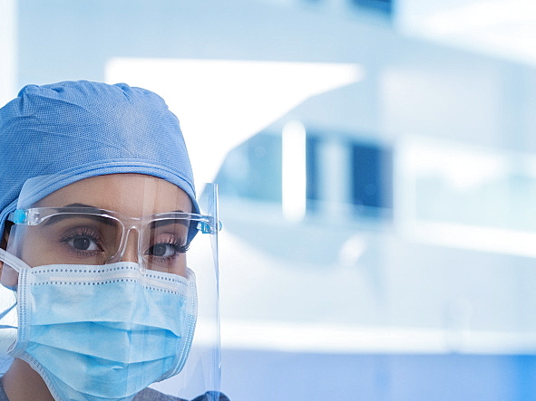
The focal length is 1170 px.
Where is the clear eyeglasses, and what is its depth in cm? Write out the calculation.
Location: (104, 236)
Endpoints: (10, 234), (215, 231)
Apparent size = √((215 - 10)² + (234 - 231)²) = 205 px
True size ≈ 14.9 cm
Distance from the camera = focal length × true size / apparent size = 1170 × 14.9 / 205 = 85.0 cm
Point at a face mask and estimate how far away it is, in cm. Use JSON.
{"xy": [101, 331], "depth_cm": 84.1}
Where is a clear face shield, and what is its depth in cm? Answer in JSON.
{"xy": [109, 306], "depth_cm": 83.6}
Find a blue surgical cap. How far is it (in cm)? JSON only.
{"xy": [76, 142], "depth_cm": 85.5}
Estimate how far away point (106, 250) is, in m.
0.843
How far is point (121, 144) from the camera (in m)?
0.861
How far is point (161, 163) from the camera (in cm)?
88.2
